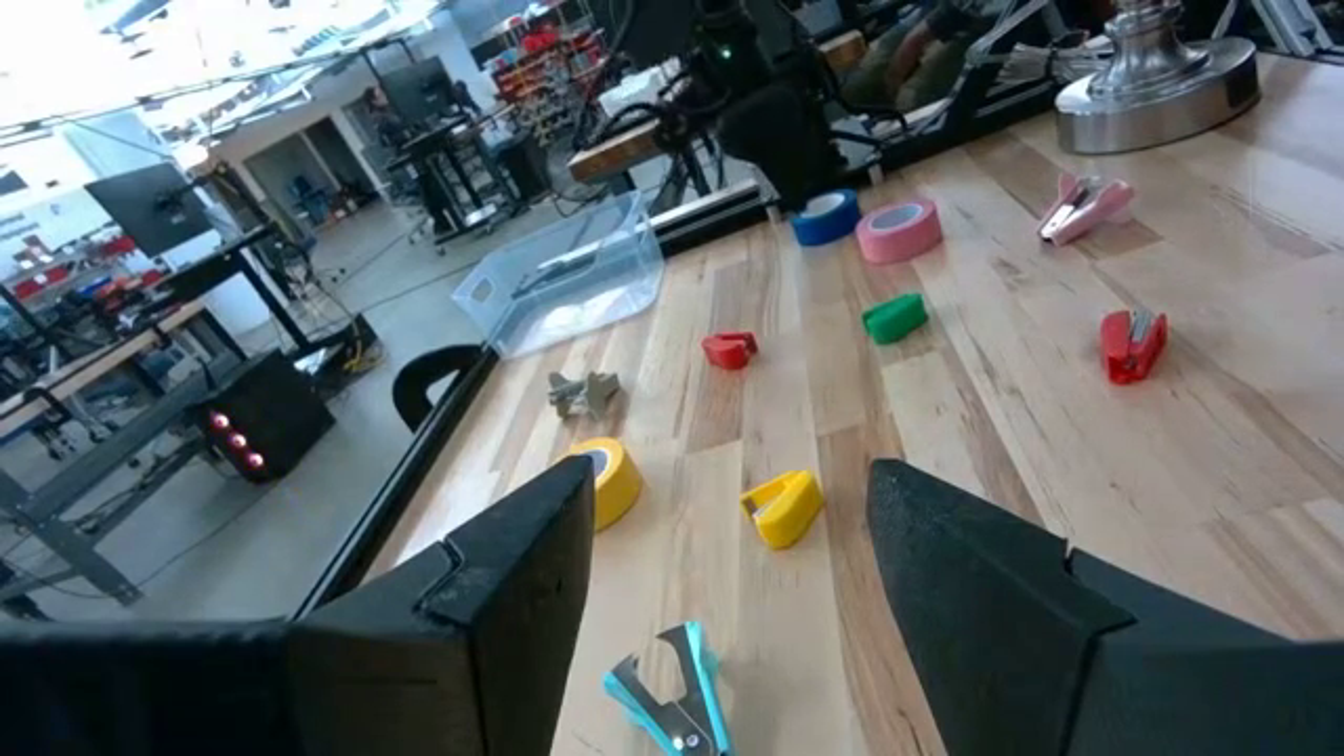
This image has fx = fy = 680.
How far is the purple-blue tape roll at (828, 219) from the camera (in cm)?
58.6
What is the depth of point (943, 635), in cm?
8.4
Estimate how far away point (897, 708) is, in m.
0.24
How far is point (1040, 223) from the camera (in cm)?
45.7
